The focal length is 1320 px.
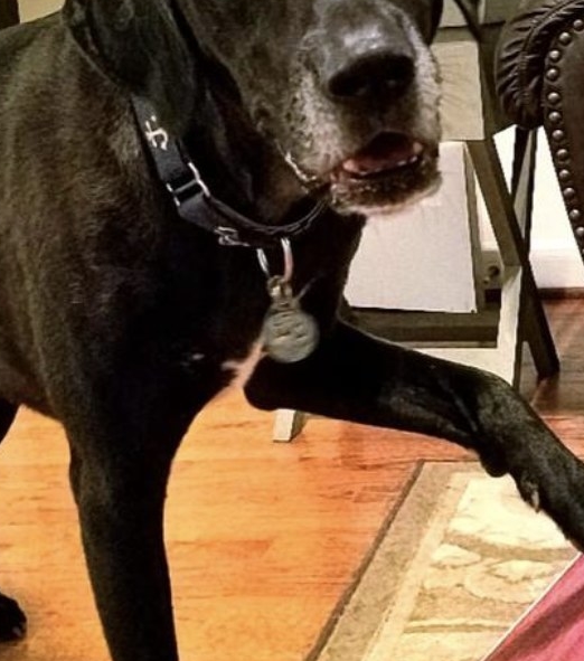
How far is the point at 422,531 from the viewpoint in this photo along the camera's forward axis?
195 cm

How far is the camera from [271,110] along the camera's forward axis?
107 centimetres

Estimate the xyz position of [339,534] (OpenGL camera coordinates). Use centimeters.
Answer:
(7, -31, -199)

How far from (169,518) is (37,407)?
785 millimetres

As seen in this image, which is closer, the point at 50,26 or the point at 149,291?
the point at 149,291

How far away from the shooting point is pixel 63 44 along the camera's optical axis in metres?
1.26

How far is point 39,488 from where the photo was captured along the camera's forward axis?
2338 millimetres

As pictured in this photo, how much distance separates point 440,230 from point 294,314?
1608mm

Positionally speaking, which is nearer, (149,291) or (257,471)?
(149,291)

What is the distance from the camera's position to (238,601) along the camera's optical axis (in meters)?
1.79

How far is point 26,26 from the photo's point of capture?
1418mm

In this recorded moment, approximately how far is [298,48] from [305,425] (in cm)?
157

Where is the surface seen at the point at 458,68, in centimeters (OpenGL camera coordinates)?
(29, 45, -229)

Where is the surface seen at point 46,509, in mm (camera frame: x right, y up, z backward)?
(-413, -302, -2232)

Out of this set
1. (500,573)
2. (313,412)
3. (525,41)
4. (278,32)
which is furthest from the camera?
(525,41)

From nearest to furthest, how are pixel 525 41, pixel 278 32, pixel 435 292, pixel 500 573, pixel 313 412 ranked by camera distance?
pixel 278 32, pixel 313 412, pixel 500 573, pixel 525 41, pixel 435 292

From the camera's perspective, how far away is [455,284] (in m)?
2.80

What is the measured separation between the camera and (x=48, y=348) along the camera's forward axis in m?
1.16

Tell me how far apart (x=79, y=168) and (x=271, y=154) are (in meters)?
0.17

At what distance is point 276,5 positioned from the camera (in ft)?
3.48

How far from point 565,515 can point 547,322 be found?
191 centimetres

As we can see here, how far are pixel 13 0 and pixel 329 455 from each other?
10.3 feet

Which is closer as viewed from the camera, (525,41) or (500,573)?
(500,573)
